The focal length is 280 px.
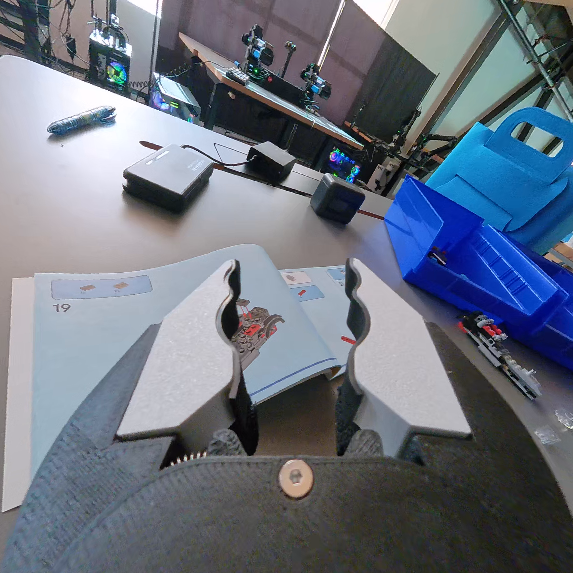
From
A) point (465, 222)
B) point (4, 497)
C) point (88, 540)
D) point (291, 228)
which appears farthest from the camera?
point (465, 222)

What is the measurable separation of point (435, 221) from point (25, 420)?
0.452 meters

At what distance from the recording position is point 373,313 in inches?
3.71

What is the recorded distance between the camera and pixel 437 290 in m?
0.423

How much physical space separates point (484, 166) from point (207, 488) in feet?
2.852

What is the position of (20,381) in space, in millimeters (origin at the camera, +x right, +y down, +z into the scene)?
(-127, 46, 138)

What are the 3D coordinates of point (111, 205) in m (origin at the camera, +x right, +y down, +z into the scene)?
(-0.157, -0.074, 0.261)

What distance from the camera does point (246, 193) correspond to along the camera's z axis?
40.9 cm

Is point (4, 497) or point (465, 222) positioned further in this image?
point (465, 222)

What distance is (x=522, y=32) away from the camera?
3.903 m

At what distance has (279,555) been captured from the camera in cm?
4.1

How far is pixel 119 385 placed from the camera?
7.3 cm

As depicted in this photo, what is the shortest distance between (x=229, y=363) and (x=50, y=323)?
0.475ft

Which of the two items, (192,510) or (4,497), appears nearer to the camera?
(192,510)

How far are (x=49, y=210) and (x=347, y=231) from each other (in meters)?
0.388

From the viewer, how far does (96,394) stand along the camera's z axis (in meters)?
0.071

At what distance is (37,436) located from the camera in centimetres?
12.6

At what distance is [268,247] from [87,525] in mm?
292

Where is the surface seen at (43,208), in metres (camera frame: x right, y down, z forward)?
(-0.186, -0.060, 0.223)

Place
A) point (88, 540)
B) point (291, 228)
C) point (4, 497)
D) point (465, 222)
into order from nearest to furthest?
1. point (88, 540)
2. point (4, 497)
3. point (291, 228)
4. point (465, 222)

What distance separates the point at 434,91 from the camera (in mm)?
4334

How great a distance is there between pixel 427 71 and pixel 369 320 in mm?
5342

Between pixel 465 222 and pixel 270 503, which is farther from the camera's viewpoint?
pixel 465 222
